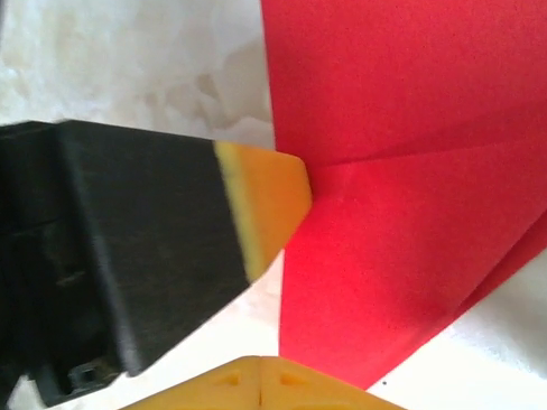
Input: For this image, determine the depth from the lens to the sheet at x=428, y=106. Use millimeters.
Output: Roughly 108 mm from the viewpoint.
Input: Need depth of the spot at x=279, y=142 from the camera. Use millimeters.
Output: About 140 mm from the camera.
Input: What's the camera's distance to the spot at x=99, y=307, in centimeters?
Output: The spot at x=99, y=307 sits about 8.8 cm away.
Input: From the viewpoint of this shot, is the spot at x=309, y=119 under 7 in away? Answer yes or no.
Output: yes
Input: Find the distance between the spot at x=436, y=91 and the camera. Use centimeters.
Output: About 10.6 cm.
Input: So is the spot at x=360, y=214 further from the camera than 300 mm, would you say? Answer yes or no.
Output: no
